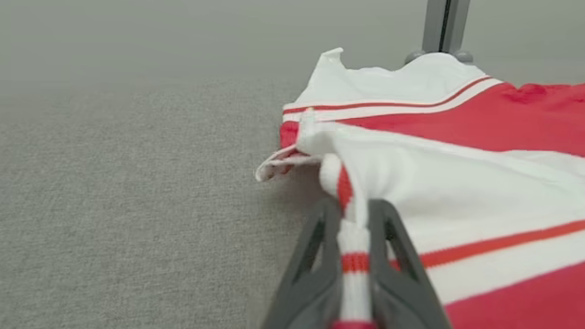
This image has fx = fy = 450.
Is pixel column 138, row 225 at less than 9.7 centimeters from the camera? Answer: No.
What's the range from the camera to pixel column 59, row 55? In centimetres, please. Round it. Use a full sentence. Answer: Relative to the camera, pixel column 59, row 55 sits at a depth of 70 centimeters.
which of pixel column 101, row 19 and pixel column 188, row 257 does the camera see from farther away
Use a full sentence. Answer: Of the two, pixel column 101, row 19 and pixel column 188, row 257, the farther is pixel column 101, row 19.
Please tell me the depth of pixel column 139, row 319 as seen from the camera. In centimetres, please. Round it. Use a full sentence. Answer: From the viewpoint of this photo, pixel column 139, row 319 is 19 centimeters away.
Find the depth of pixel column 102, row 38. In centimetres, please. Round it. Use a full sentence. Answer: Pixel column 102, row 38 has a depth from the camera of 69 centimeters.
